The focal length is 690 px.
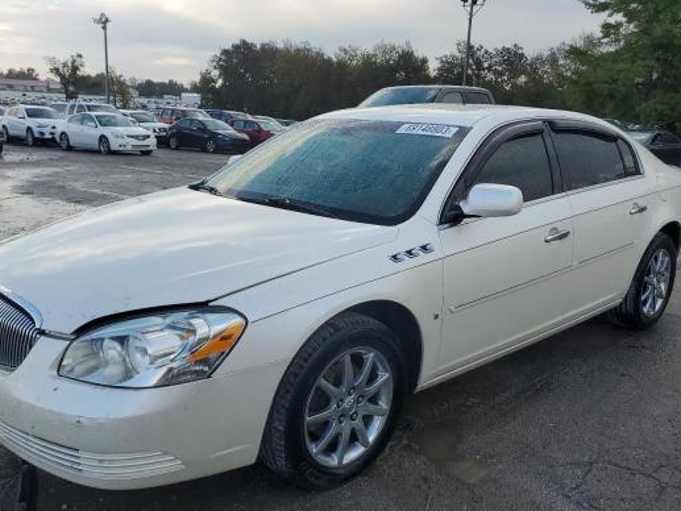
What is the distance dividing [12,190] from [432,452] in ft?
38.5

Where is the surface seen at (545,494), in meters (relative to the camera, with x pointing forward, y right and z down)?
(2.99, 0.90, 1.05)

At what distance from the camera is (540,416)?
12.3ft

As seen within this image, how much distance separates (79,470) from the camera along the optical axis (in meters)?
2.38

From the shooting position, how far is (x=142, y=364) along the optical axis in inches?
93.8

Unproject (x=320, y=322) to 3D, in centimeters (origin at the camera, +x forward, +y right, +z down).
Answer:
(271, -8, 26)

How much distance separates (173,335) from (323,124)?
222cm

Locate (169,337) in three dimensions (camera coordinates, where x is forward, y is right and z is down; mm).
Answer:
(2419, -604, 291)

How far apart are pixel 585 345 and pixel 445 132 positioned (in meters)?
2.09

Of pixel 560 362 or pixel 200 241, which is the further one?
pixel 560 362

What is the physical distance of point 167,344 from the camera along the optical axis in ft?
7.91

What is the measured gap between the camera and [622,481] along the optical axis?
311 centimetres

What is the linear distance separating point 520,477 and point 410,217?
129 cm

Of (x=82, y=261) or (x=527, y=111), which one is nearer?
(x=82, y=261)

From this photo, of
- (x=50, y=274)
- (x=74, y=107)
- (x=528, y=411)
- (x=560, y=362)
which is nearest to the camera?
(x=50, y=274)

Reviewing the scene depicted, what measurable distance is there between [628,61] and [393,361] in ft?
96.5

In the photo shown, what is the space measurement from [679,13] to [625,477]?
2936cm

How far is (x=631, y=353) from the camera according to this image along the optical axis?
4718 millimetres

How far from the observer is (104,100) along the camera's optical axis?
2338 inches

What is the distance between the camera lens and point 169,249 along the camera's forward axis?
9.44ft

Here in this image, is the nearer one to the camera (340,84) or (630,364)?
(630,364)

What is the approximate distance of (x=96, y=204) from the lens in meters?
10.9

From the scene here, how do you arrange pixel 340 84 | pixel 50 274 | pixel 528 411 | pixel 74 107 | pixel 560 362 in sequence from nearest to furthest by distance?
1. pixel 50 274
2. pixel 528 411
3. pixel 560 362
4. pixel 74 107
5. pixel 340 84
